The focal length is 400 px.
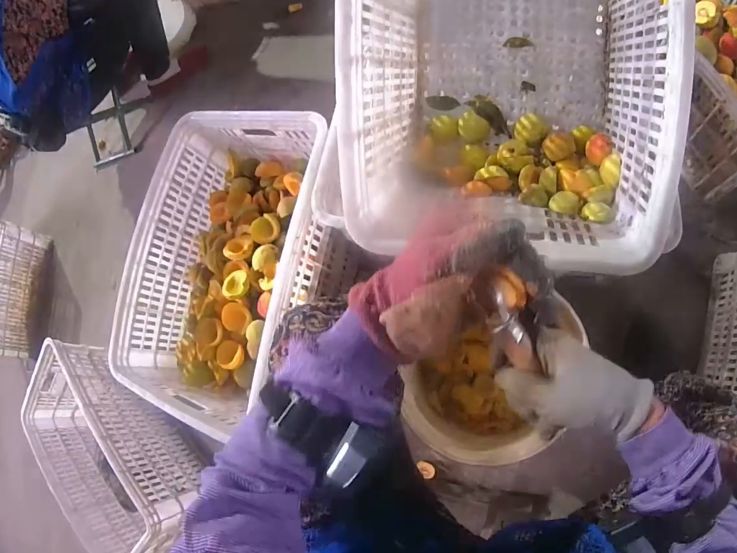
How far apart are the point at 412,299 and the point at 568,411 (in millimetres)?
139

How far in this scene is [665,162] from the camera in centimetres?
30.9

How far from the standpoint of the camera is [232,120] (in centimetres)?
63.6

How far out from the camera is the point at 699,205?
62.4 cm

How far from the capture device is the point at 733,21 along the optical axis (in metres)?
0.383

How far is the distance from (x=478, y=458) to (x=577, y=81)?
584 millimetres

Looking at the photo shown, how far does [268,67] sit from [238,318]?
764 mm

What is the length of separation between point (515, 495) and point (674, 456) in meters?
0.515

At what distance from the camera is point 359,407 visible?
0.290 meters

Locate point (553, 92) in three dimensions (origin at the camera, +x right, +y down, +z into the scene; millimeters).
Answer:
(287, -294, 533)

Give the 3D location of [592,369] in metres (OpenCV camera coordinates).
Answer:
(0.157, 0.070, 0.247)

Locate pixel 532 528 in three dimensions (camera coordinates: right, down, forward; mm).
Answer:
(170, 290, 356)

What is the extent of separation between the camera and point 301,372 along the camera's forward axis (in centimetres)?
27.8

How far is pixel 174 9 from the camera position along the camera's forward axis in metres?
0.996

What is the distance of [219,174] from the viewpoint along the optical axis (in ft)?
2.726

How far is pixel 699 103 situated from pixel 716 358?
502 millimetres

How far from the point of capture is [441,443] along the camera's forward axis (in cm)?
50.6

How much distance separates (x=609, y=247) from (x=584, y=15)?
1.271 feet
